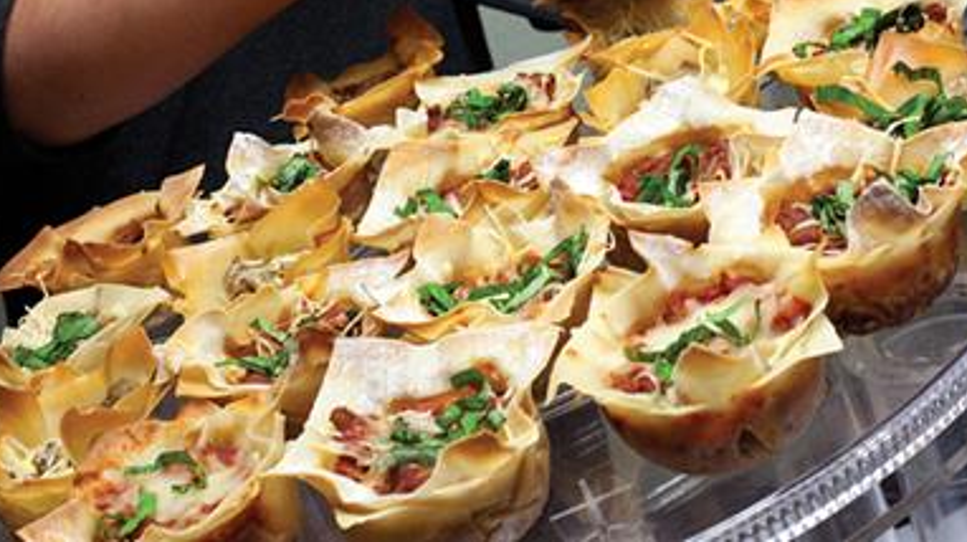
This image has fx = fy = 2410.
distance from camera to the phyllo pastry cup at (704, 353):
69.1 cm
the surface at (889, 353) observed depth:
73.7 cm
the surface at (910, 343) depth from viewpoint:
74.2 cm
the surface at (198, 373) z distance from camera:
77.6 cm
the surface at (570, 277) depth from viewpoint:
78.0 cm
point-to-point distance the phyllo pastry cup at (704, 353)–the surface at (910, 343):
8.4 cm
